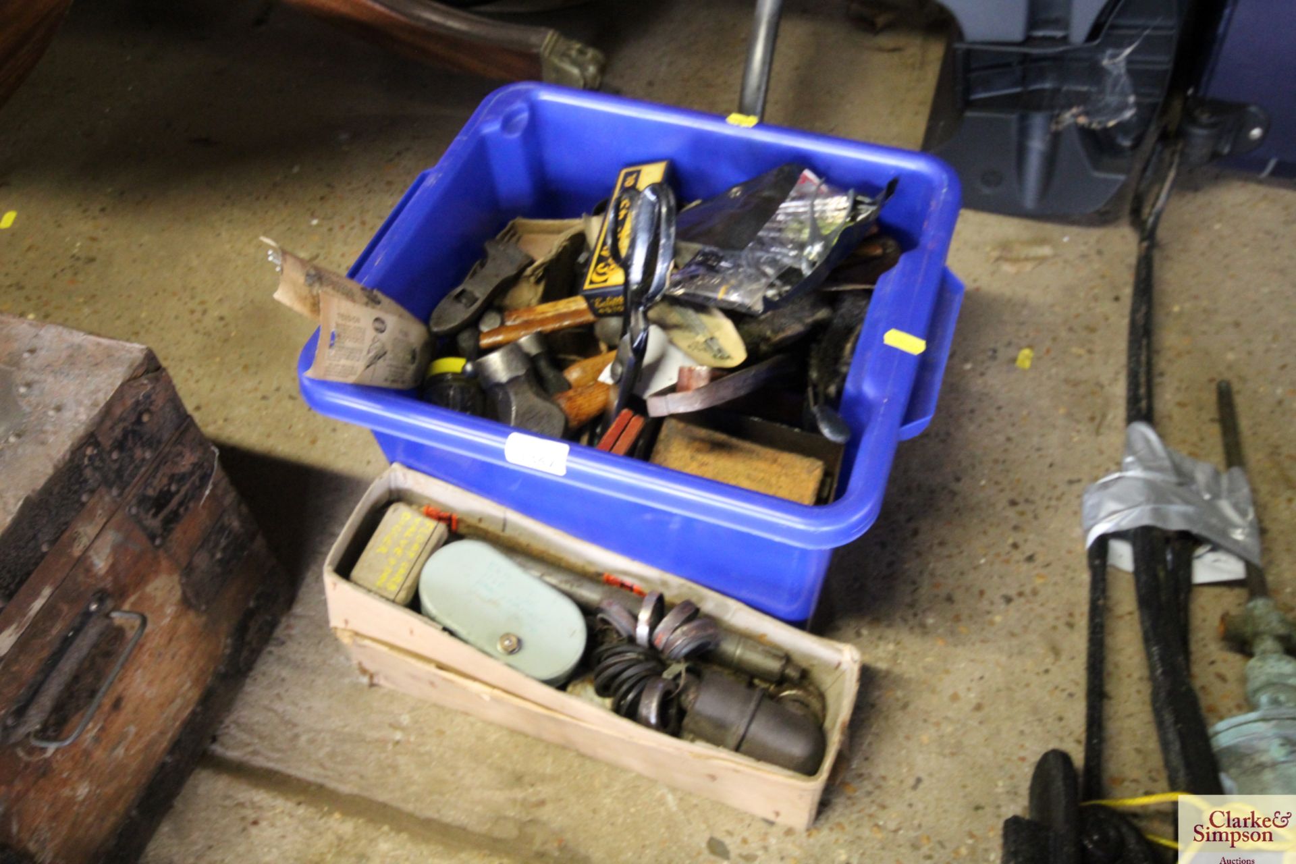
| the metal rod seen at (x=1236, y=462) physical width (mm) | 14 |
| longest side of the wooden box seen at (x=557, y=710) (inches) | 16.1 |
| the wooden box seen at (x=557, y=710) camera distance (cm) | 98.0 |
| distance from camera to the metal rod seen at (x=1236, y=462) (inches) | 46.2 |
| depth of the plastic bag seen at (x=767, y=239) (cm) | 103.8 |
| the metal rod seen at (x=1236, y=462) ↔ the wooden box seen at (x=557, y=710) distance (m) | 0.645 |
